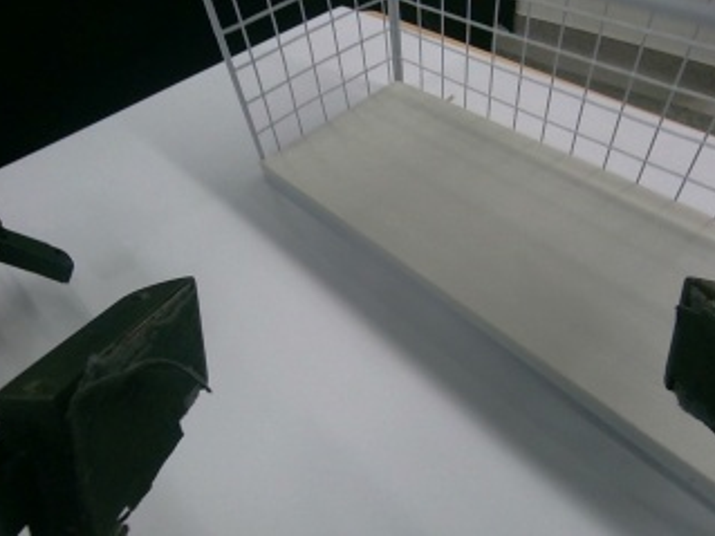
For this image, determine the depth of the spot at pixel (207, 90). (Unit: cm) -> About 49.8 centimetres
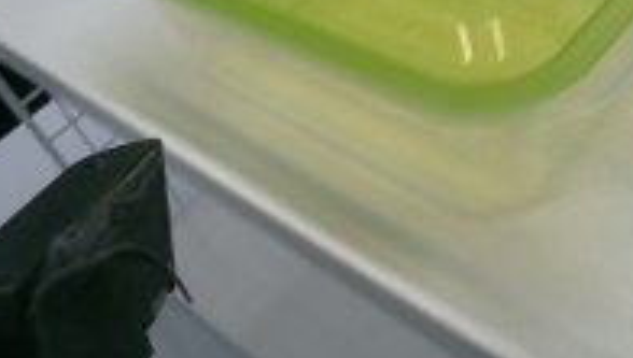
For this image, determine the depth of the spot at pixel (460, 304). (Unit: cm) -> About 14.8 centimetres
